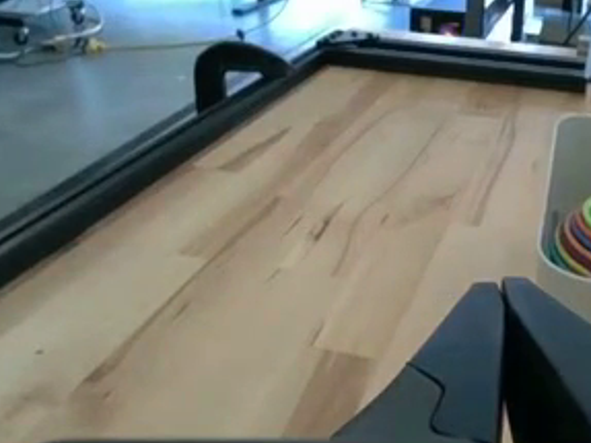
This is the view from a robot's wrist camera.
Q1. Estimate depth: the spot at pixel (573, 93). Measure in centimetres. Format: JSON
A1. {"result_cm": 72.6}

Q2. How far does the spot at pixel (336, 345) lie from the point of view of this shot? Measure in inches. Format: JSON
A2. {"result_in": 14.4}

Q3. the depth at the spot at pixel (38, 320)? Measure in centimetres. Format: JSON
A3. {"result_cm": 40.7}

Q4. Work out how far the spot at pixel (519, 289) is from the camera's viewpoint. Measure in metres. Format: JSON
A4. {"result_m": 0.098}

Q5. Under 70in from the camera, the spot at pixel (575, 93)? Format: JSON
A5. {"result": true}

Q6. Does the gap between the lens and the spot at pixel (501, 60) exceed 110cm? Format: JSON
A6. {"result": false}

